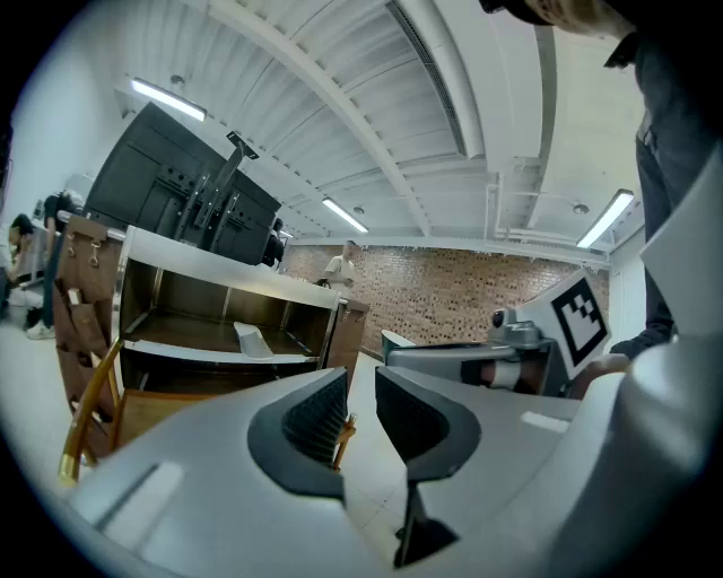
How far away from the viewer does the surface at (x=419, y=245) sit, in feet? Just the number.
11.0
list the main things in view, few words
gripper jaws, shelf cart, big screen, chair, people, ceiling lights, brick wall
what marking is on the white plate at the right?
black and white square fiducial marker
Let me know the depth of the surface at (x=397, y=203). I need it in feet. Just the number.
9.2
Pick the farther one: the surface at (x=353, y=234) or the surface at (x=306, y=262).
surface at (x=306, y=262)
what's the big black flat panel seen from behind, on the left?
It's the back of a large TV or display screen on a mount.
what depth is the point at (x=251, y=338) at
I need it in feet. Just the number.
1.9
